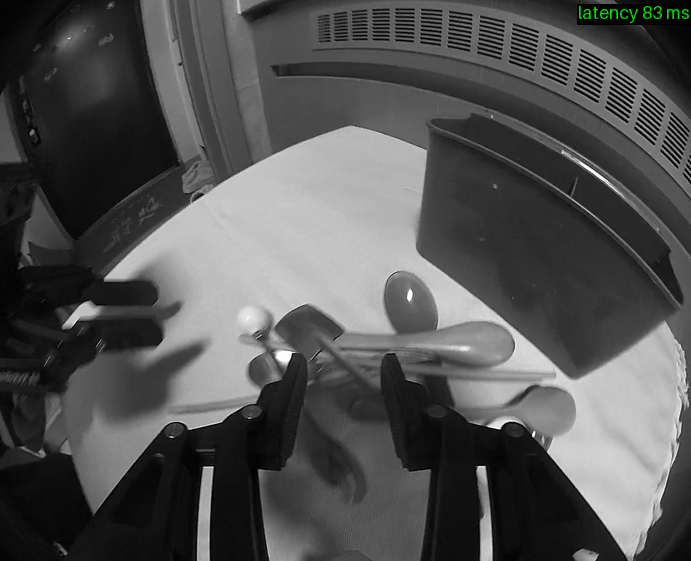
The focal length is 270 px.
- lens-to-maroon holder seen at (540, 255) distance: 118 millimeters
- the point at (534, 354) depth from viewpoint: 152 millimeters
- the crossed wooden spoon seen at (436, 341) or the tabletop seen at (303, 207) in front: the crossed wooden spoon
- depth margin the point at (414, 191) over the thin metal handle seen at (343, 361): 104 millimeters
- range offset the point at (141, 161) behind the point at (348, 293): 1037 millimeters
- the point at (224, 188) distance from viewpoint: 288 millimeters
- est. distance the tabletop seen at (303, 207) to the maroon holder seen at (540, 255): 210 millimeters
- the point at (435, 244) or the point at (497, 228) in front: the point at (497, 228)
